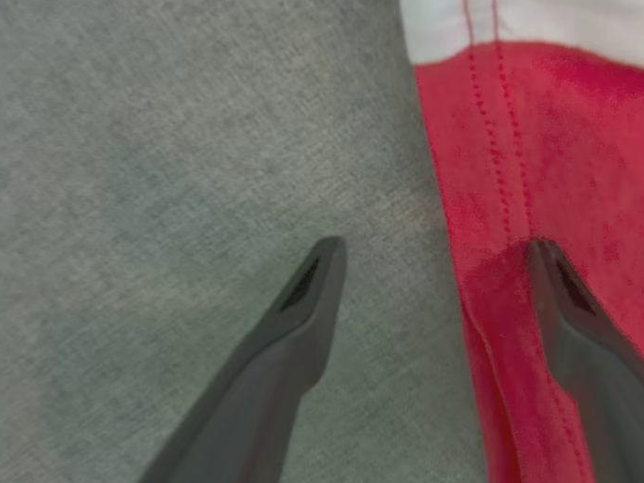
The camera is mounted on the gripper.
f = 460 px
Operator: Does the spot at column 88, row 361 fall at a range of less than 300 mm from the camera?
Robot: yep
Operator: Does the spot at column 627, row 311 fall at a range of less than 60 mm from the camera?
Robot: nope
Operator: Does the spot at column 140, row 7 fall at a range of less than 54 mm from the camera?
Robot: nope
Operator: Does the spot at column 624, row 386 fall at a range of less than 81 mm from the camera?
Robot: yep
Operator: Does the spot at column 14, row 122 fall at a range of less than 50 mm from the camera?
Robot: nope
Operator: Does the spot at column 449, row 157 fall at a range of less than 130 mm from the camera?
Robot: yep
